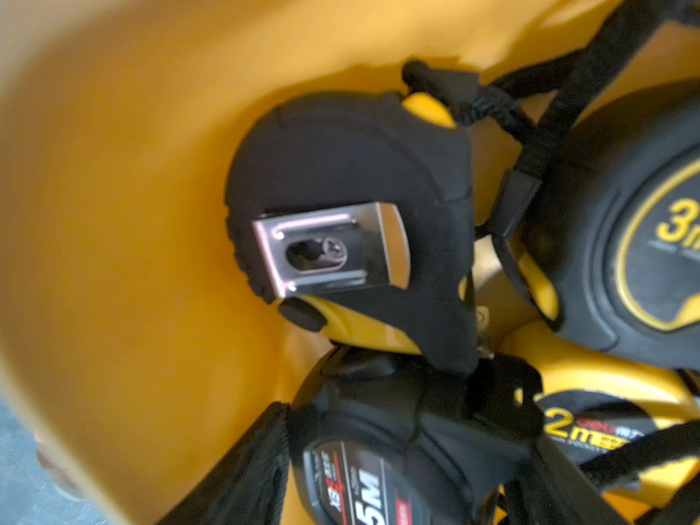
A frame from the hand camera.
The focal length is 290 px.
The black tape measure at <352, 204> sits 7.0 centimeters from the gripper's fingertips.
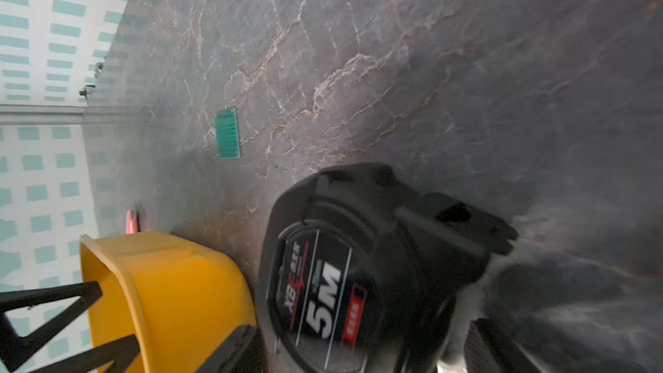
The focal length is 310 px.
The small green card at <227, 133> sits 16.6 centimeters from the gripper's fingertips.
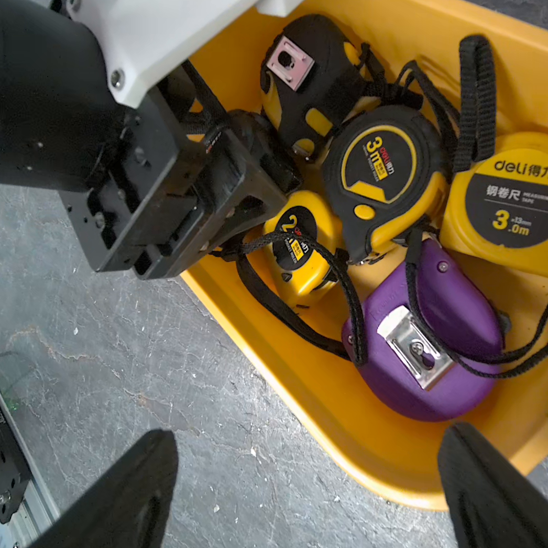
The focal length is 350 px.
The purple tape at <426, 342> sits 8.5 centimeters from the gripper's fingertips.
